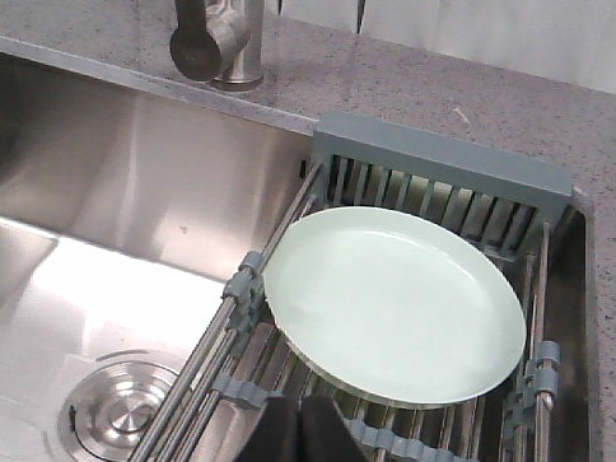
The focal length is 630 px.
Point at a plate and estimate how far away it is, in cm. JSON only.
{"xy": [392, 306], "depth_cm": 43.2}
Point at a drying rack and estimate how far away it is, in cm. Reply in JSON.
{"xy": [502, 200], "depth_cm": 46.0}
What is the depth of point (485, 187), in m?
0.454
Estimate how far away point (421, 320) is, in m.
0.426
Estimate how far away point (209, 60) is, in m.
0.439
